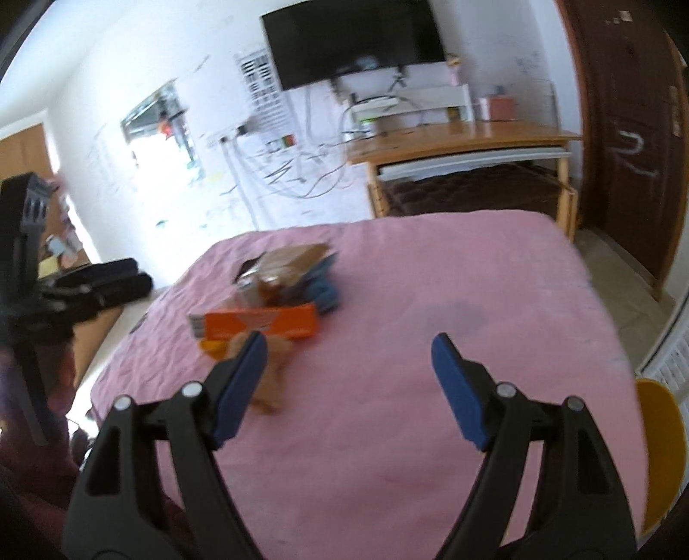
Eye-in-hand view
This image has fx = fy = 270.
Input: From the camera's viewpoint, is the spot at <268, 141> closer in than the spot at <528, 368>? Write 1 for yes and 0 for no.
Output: 0
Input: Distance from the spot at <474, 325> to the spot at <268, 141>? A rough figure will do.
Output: Approximately 161 centimetres.
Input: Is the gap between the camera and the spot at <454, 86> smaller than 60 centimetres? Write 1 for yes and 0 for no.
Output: 0
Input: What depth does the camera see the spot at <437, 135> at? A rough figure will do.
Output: Approximately 104 centimetres.
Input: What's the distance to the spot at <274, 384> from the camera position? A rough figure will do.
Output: Approximately 18 centimetres.
